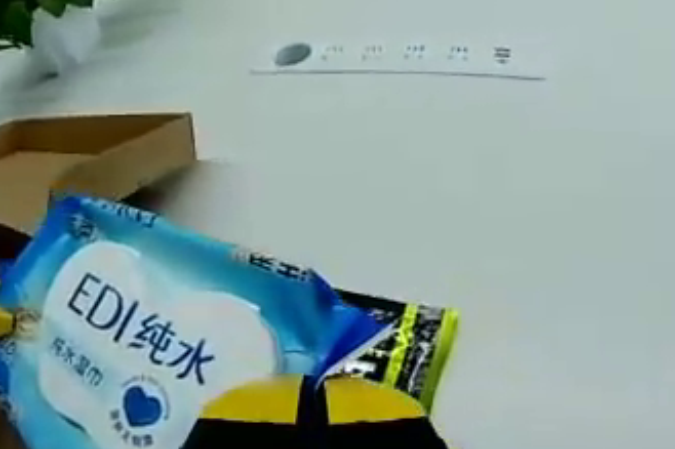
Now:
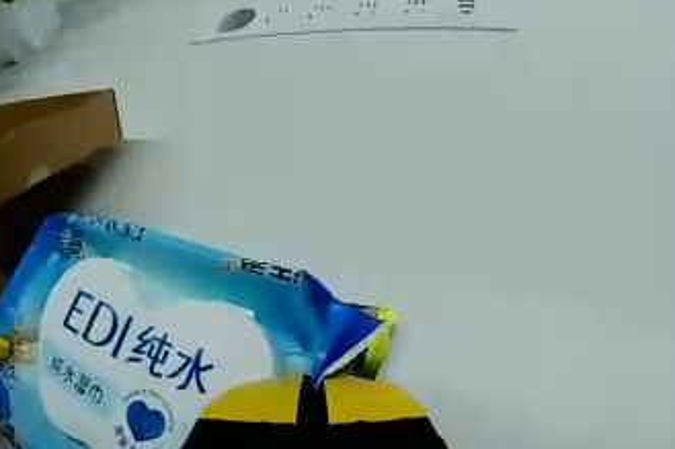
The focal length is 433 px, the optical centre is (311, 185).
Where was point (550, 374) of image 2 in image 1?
[578, 359]
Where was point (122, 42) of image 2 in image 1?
[174, 64]
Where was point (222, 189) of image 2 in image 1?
[298, 209]
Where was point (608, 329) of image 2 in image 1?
[621, 325]
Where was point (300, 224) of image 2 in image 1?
[373, 241]
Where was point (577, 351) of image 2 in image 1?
[598, 342]
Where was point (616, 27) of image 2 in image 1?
[630, 76]
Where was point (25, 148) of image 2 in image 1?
[117, 164]
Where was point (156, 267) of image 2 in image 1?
moved
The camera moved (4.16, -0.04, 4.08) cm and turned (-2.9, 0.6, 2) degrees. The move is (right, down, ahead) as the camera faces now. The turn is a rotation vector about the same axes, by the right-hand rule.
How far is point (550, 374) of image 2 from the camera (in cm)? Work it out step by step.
Same point in image 1: (578, 359)
Lens distortion: too large to triangulate
Depth by eye ≈ 14.2 cm
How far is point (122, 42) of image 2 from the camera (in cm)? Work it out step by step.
Same point in image 1: (174, 64)
Lens distortion: too large to triangulate
Depth by eye ≈ 45.9 cm
